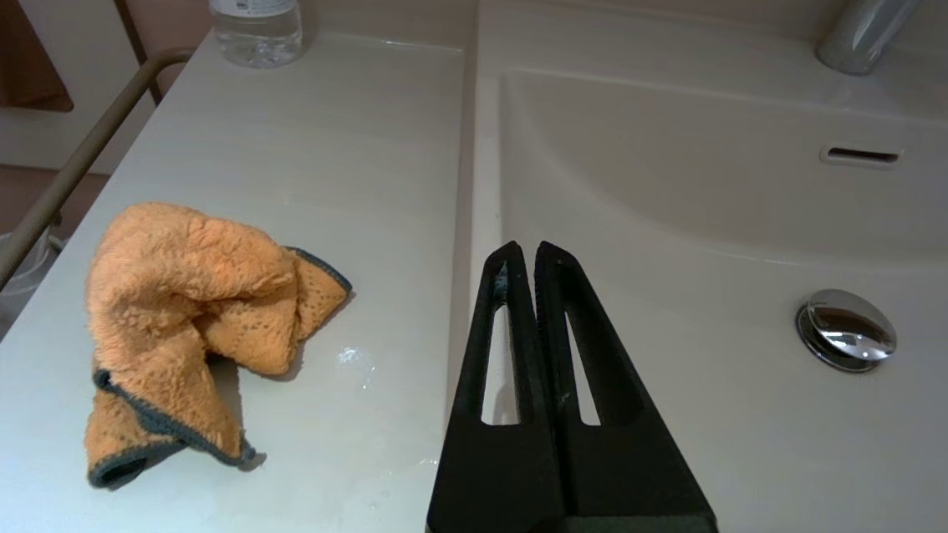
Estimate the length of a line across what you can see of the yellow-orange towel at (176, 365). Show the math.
True size ≈ 12.8 cm
Edge pixels: (117, 486), (245, 226)
Size in pixels = sqrt((245 - 117)^2 + (486 - 226)^2) = 290 px
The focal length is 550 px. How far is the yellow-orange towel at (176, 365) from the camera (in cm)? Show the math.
Distance = focal length * true size / size in pixels = 550 * 12.8 / 290 = 24.3 cm
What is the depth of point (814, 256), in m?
0.45
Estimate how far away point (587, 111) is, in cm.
39.7
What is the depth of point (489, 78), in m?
0.37
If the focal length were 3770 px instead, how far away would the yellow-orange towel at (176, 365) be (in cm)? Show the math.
Distance = focal length * true size / size in pixels = 3770 * 12.8 / 290 = 166.4 cm
